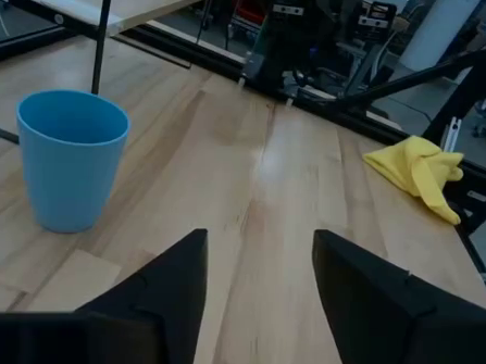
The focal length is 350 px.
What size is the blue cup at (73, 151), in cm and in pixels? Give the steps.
Actual span ≈ 12.0 cm
Endpoints: (73, 90), (73, 233)
Apparent span = 233 - 90 = 143 px
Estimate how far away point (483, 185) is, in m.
0.75
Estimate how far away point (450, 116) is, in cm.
70.1
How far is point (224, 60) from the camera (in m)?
0.76
